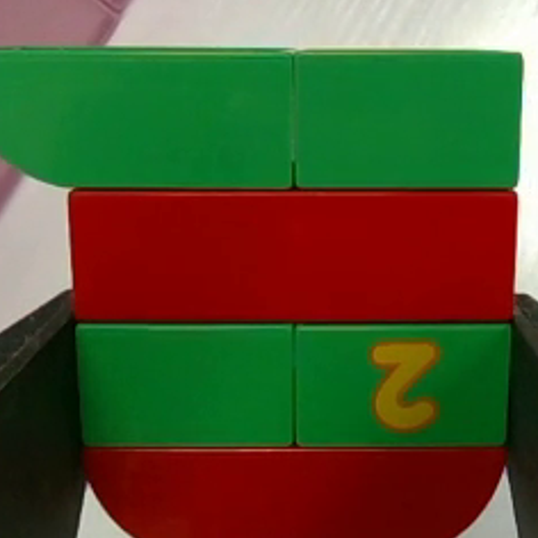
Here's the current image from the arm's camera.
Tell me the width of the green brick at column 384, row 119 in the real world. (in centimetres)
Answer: Roughly 1.9 cm
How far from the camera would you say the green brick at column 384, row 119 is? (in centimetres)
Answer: Roughly 12.3 cm
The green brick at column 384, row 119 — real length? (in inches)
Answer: Roughly 1.2 in
